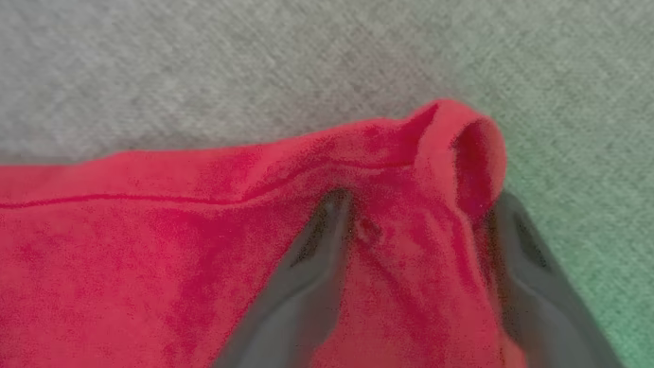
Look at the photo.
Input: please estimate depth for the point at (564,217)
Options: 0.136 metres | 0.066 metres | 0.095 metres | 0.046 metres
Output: 0.095 metres
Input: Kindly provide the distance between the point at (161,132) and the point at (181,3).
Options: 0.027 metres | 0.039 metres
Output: 0.027 metres
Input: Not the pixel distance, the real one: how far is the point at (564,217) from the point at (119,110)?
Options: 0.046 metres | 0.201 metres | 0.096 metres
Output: 0.096 metres
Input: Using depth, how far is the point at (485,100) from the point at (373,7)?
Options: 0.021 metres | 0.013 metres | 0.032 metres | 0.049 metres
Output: 0.032 metres
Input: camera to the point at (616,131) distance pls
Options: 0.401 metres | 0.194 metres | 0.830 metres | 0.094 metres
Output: 0.094 metres
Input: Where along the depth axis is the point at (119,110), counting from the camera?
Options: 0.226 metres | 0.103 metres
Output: 0.103 metres
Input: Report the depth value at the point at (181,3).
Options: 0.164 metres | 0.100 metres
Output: 0.100 metres
